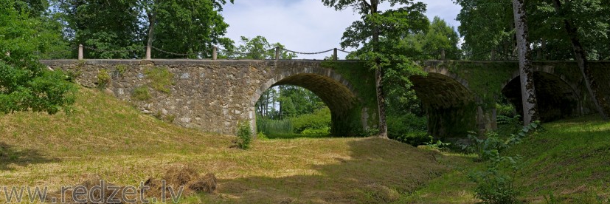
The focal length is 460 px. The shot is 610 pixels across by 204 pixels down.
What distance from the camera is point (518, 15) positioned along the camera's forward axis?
54.0ft

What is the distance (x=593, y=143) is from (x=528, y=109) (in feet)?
17.3

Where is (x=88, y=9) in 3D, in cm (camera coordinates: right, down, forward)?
(-1290, -547, 2792)

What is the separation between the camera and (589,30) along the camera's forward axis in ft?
80.4

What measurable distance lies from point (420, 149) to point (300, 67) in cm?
650

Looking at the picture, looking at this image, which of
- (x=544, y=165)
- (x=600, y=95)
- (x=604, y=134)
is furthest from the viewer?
(x=600, y=95)

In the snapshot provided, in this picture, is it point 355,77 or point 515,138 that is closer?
point 515,138

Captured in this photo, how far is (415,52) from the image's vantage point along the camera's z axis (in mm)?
20633

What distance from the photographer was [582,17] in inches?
713

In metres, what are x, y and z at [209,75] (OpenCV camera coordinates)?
(-4.10, -1.13, 20.04)

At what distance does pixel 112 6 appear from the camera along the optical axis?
28224mm

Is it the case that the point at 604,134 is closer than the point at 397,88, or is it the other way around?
the point at 604,134

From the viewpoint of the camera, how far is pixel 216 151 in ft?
51.7

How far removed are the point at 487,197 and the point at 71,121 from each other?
14.5 metres

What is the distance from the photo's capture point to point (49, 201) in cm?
754

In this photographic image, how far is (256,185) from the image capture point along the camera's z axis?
9.64 m

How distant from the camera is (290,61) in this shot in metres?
20.9

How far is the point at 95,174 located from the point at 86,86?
10460 mm

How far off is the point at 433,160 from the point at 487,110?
784 centimetres

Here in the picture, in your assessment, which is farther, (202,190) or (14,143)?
(14,143)

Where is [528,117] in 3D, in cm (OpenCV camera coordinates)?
(822, 58, 1648)

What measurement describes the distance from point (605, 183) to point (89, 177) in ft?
31.3

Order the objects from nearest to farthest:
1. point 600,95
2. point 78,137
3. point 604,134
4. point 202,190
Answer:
1. point 202,190
2. point 604,134
3. point 78,137
4. point 600,95
